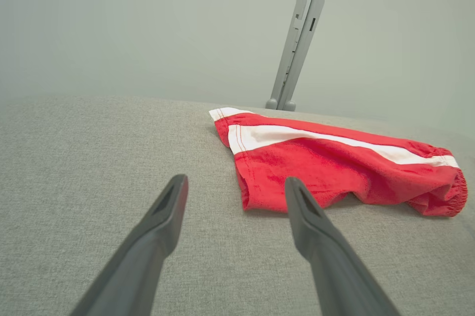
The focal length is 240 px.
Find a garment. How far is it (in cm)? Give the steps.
Location: (394, 170)
Endpoints: (234, 158), (466, 200)
Size in the image = √((466 − 234)² + (200 − 158)²) = 236 px
True size ≈ 28.8 cm
Depth = focal length × true size ÷ size in the image = 240 × 28.8 ÷ 236 = 29.3 cm
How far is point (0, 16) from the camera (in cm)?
60.8
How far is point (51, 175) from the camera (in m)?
0.259
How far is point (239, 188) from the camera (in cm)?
28.4
